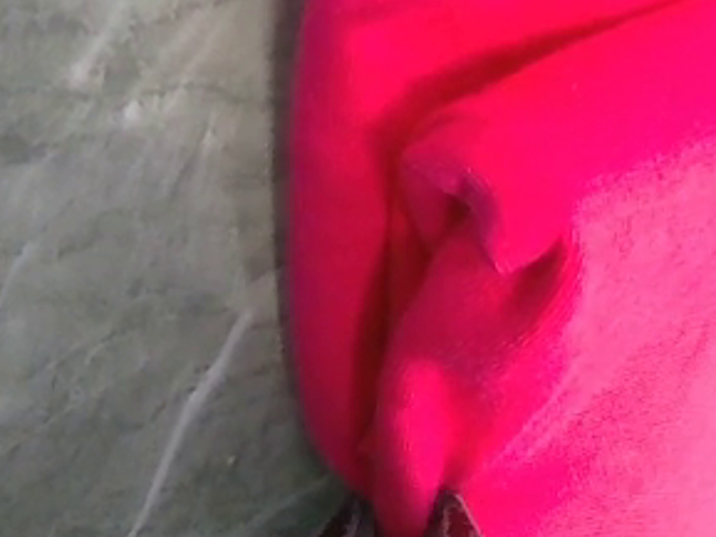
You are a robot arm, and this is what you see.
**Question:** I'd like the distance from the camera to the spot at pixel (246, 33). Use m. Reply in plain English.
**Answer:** Close to 0.108m.

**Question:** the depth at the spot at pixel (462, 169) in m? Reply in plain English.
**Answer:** It's roughly 0.113m from the lens.

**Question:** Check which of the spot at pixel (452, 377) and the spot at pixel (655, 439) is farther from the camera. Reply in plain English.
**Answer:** The spot at pixel (655, 439) lies farther out.

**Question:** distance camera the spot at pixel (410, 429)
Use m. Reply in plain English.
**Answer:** I'd say 0.122m.

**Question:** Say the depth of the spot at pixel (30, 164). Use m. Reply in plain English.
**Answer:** Depth: 0.101m.

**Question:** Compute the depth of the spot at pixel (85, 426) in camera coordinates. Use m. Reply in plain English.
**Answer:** 0.116m or so.

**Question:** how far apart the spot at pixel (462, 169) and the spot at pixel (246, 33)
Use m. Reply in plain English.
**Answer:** About 0.028m.

